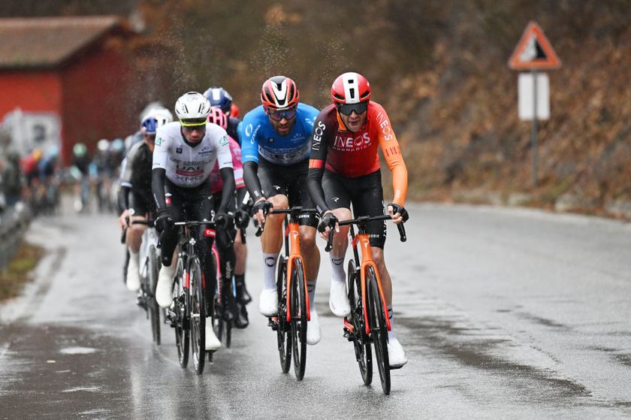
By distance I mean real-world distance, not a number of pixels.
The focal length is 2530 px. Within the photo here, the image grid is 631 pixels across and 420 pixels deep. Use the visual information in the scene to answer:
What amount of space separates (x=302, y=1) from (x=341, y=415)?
62320 mm

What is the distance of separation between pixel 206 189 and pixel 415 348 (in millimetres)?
2295

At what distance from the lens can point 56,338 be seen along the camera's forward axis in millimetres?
22469

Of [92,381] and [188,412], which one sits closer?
[188,412]

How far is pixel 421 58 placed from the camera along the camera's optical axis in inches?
2842

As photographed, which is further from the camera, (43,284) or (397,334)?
(43,284)

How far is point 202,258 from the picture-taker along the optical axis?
1869cm

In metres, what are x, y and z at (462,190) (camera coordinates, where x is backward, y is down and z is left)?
(-56.25, -0.43, -3.27)

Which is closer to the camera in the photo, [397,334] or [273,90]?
[273,90]

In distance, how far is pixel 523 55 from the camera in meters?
47.1

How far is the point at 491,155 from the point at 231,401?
1657 inches

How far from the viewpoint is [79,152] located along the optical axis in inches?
2921

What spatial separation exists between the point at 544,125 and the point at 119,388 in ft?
126

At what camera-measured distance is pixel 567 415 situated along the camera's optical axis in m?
13.6

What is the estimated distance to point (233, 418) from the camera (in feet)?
47.0

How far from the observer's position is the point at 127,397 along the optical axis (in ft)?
52.6

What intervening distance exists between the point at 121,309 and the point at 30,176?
42.7 m

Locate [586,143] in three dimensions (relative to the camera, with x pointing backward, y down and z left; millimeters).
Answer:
(-49031, -1281, -5249)

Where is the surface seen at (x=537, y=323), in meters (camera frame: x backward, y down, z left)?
(-20.86, 0.94, -1.83)

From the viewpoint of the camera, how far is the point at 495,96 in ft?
201

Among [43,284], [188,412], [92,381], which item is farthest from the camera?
[43,284]

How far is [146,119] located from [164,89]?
30.9 metres

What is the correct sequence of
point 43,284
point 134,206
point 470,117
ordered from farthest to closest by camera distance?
point 470,117
point 43,284
point 134,206
